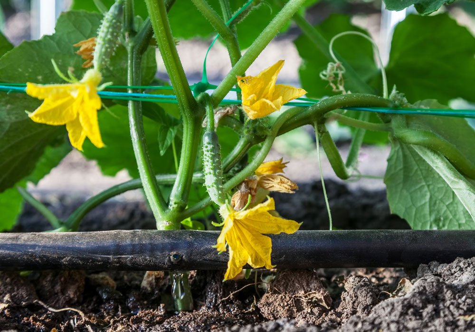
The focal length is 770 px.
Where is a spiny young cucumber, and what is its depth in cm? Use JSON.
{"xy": [211, 156], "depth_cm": 30.5}
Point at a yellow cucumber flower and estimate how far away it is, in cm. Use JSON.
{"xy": [251, 236], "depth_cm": 29.6}
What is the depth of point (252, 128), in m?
0.338
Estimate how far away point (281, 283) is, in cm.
34.5
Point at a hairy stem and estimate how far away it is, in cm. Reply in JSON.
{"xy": [141, 143], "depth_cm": 35.2}
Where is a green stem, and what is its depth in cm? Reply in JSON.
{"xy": [289, 125], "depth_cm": 34.9}
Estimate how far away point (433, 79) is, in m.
0.516
